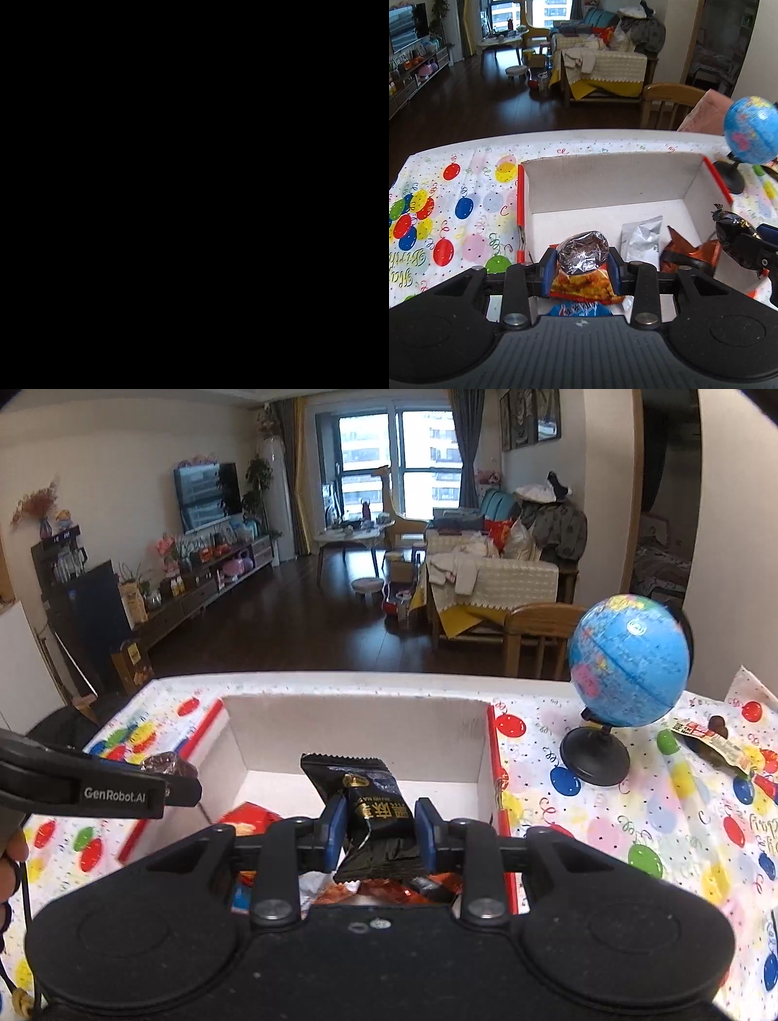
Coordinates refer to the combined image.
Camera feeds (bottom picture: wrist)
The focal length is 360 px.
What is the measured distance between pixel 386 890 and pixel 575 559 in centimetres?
193.2

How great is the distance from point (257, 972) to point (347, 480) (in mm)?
5098

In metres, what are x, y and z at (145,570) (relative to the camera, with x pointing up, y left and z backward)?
(1.231, 1.959, -2.336)

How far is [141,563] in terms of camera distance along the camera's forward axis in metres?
2.273

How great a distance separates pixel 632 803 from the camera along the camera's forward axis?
327mm

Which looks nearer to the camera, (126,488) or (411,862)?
(411,862)

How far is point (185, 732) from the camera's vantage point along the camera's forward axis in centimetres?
47.5

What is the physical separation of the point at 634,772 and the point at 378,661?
1797 millimetres

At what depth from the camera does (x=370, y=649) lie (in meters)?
2.202

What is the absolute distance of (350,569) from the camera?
3641 millimetres

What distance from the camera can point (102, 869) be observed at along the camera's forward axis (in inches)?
11.50

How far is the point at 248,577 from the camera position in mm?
3777

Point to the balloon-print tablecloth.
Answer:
[608,826]

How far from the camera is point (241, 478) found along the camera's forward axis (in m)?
3.313

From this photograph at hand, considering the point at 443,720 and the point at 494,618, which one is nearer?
the point at 443,720

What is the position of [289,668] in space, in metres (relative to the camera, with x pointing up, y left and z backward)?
(0.307, 0.544, -2.086)

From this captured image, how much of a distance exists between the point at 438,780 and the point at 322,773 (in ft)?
0.826

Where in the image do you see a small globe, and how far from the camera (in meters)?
[627, 661], 0.261 meters

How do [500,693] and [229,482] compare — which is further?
[229,482]
